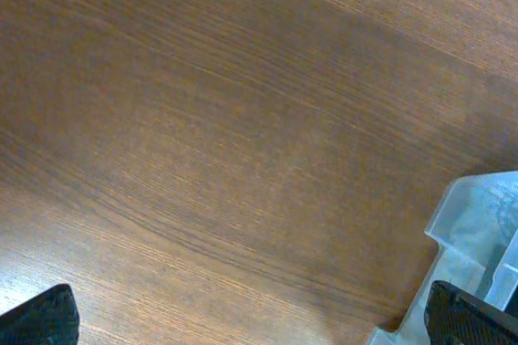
the container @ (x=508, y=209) lateral offset from the jaws:
186 millimeters right.
estimated depth of the container:
259 millimeters.
